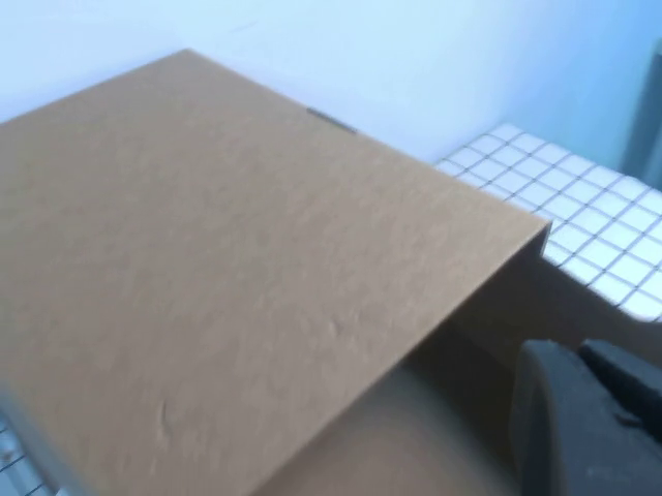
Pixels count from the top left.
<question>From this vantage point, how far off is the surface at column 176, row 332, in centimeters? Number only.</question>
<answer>30.3</answer>
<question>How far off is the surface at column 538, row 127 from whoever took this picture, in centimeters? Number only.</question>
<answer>93.2</answer>
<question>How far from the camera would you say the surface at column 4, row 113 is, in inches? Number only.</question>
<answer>17.7</answer>
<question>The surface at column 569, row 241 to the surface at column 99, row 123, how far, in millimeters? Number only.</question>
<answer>494</answer>
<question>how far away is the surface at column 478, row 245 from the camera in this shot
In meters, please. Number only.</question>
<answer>0.336</answer>
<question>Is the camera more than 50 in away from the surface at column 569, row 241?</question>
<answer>No.</answer>
